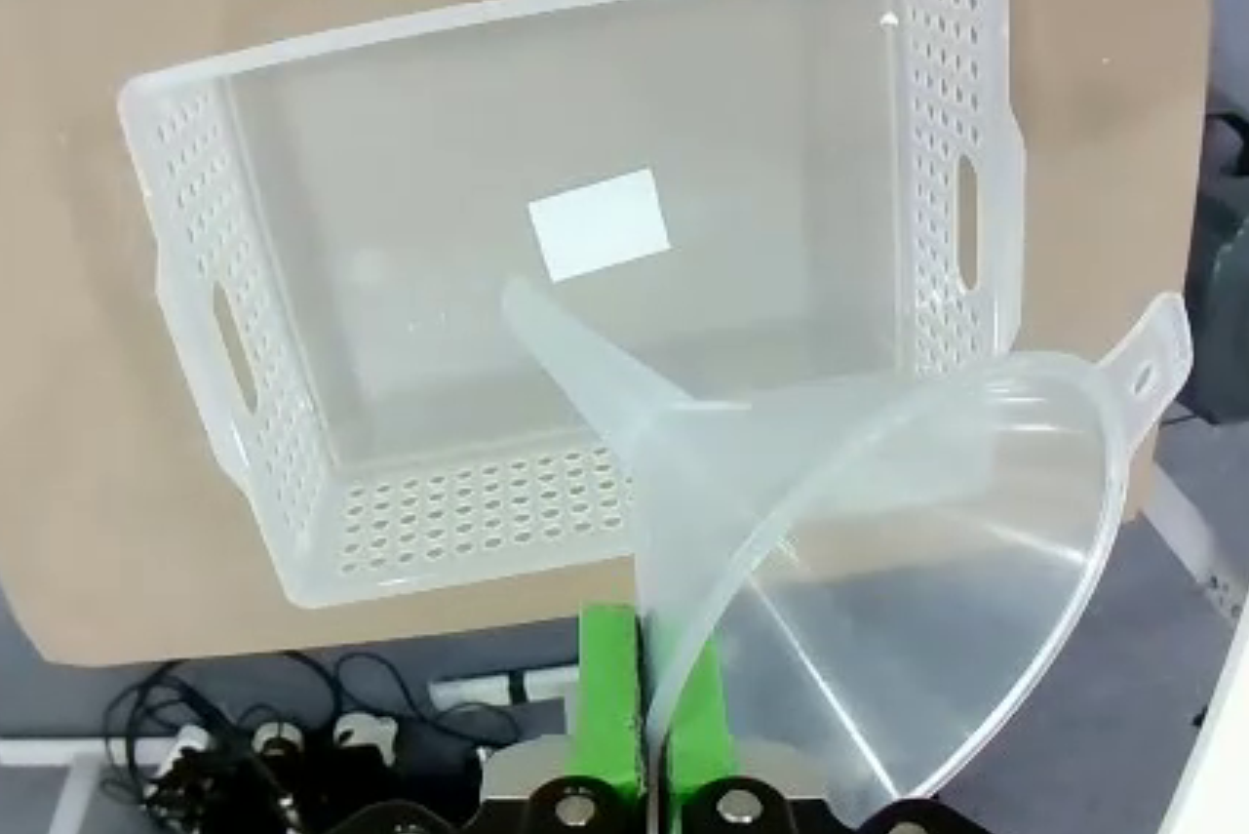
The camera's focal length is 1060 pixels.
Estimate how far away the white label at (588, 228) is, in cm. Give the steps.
True size ≈ 4.9 cm
Endpoints: (540, 243), (658, 208)
Size in pixels = sqrt((658 - 540)^2 + (243 - 208)^2) = 123 px
Distance from the camera = focal length * true size / size in pixels = 1060 * 4.9 / 123 = 42.2 cm
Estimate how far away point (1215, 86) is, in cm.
133.1
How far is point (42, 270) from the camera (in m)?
0.40
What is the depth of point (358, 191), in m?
0.40
